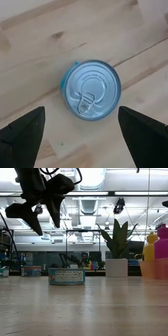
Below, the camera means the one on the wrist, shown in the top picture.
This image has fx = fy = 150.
side shift to align with the can at (91, 89):
Right by 0.8 inches
TCP to the can at (91, 89) along tool axis:
4.0 inches
